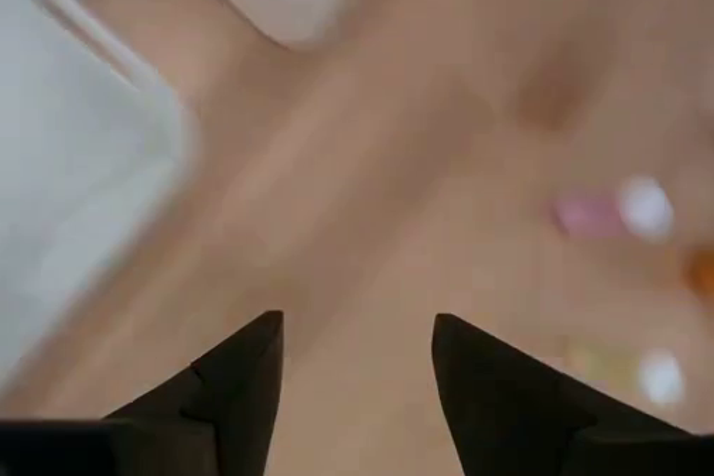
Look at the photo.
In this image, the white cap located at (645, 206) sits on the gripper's right.
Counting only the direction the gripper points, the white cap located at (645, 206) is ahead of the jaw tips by 149 millimeters.
